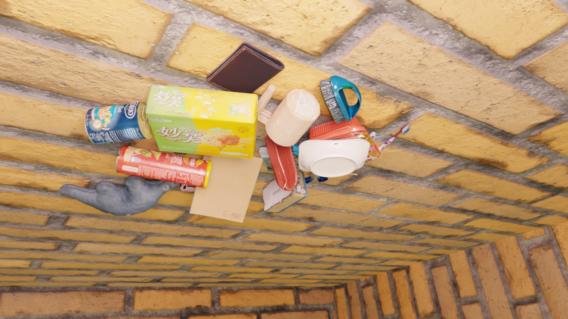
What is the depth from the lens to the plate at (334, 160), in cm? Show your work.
Opposite edges: (298, 158), (367, 155)
Real span across the line of sight ≈ 16.4 cm
Span in the image = √((367 − 298)² + (158 − 155)²) = 69 px
Focal length ≈ 410 px
Depth = focal length × real span ÷ span in the image = 410 × 16.4 ÷ 69 = 97.4 cm
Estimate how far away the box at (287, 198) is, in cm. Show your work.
Opposite edges: (263, 199), (306, 188)
Real span across the line of sight ≈ 13.7 cm
Span in the image = √((306 − 263)² + (199 − 188)²) = 44 px
Depth = focal length × real span ÷ span in the image = 410 × 13.7 ÷ 44 = 127.7 cm
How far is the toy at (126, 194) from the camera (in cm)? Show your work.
Opposite edges: (71, 197), (178, 184)
Real span across the line of sight ≈ 30.3 cm
Span in the image = √((178 − 71)² + (197 − 184)²) = 108 px
Depth = focal length × real span ÷ span in the image = 410 × 30.3 ÷ 108 = 115.0 cm
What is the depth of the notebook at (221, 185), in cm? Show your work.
Opposite edges: (234, 157), (217, 218)
Real span across the line of sight ≈ 16.6 cm
Span in the image = √((234 − 217)² + (218 − 157)²) = 63 px
Depth = focal length × real span ÷ span in the image = 410 × 16.6 ÷ 63 = 108.0 cm
